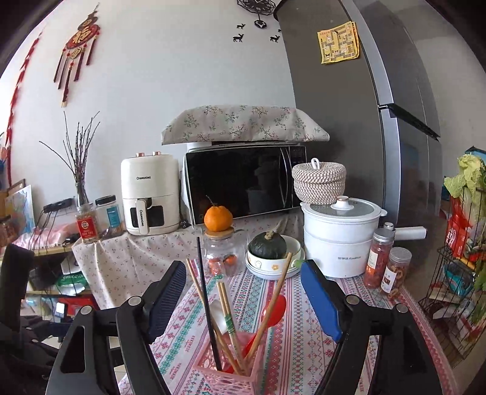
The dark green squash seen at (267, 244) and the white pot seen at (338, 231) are 18 cm apart.
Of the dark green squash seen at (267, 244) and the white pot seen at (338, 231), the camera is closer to the white pot.
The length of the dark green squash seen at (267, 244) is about 10 cm.
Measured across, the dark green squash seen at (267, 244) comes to 7 cm.
